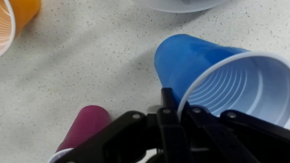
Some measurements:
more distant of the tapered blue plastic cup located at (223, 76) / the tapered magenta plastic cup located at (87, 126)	the tapered magenta plastic cup
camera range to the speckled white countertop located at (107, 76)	345 millimeters
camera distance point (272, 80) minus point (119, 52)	-158 millimeters
